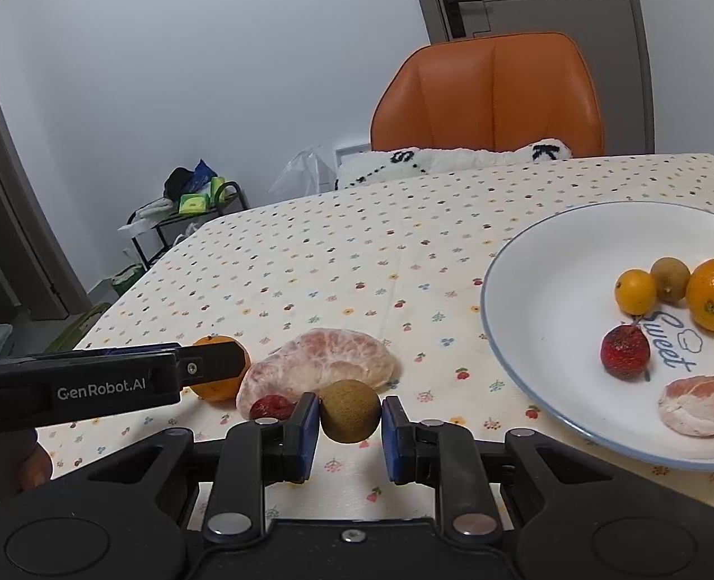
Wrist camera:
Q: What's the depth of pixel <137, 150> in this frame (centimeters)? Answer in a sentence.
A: Relative to the camera, pixel <137, 150> sits at a depth of 190.2 cm.
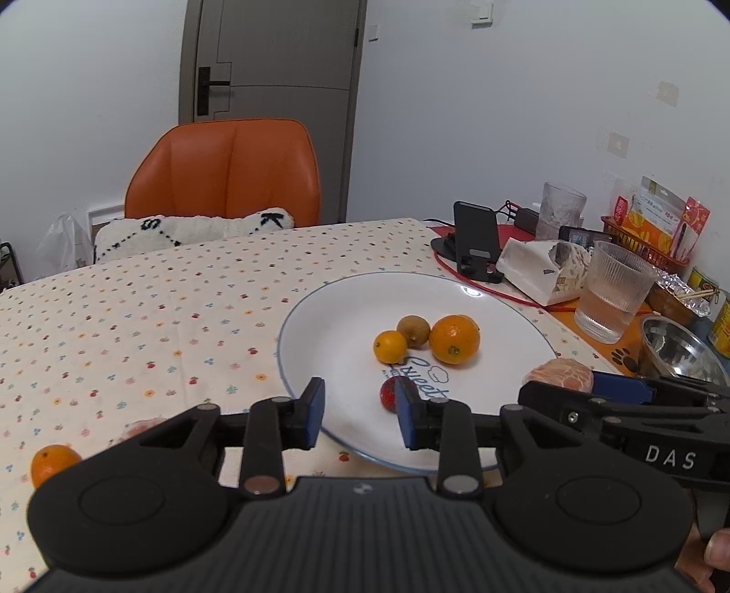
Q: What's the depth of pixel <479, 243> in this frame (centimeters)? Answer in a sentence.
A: Relative to the camera, pixel <479, 243> sits at a depth of 42.0 cm.
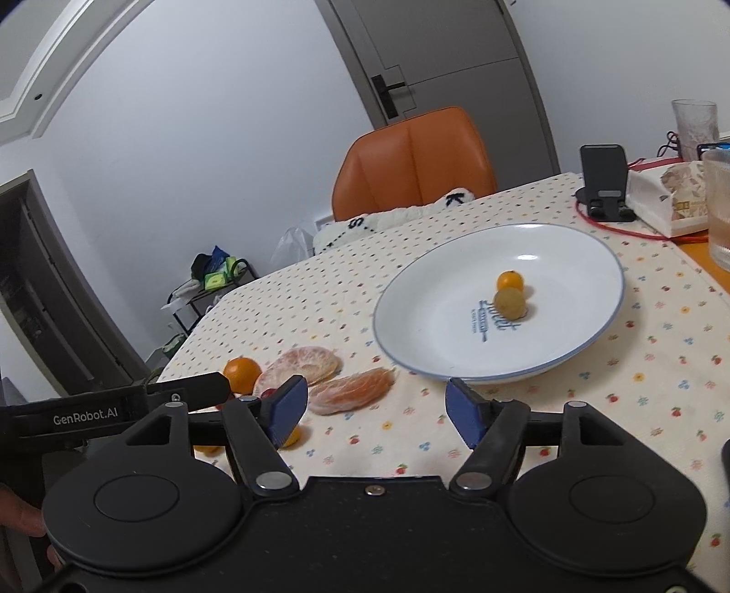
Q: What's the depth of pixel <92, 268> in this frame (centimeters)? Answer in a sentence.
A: Relative to the camera, pixel <92, 268> sits at a depth of 203.1 cm.
